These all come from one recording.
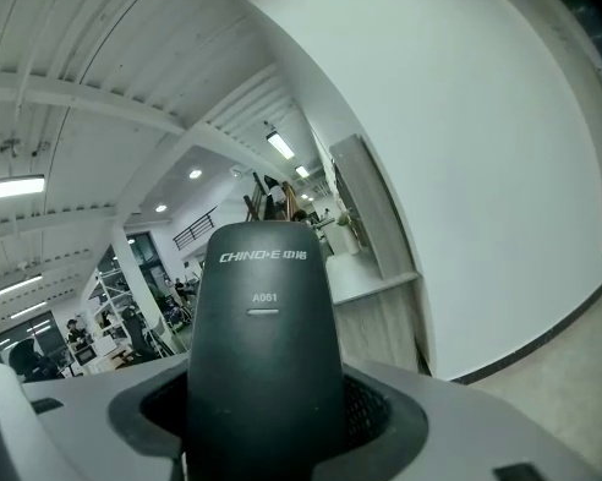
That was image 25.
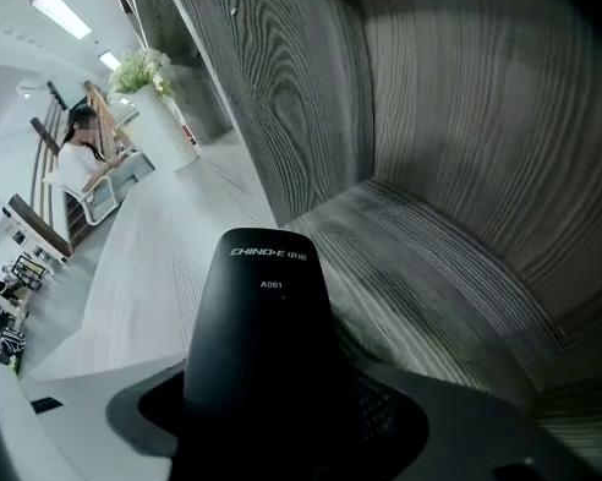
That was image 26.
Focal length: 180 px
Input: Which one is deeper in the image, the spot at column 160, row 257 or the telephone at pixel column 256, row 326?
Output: spot at column 160, row 257
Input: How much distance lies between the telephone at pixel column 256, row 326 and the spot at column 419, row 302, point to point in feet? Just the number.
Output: 0.4
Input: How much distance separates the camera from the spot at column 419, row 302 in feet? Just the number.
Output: 0.4
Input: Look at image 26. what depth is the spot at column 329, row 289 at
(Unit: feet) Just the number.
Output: 0.4
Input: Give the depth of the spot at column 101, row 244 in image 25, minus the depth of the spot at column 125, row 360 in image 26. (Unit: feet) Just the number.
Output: 7.9
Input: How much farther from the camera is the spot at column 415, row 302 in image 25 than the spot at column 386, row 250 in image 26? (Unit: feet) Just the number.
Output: 2.5
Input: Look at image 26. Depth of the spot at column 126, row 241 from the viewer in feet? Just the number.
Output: 0.8
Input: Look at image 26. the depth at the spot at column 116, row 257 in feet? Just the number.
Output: 0.7
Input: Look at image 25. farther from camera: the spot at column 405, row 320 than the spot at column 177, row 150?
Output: no
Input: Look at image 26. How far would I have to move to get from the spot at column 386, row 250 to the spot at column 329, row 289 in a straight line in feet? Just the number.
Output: 0.2
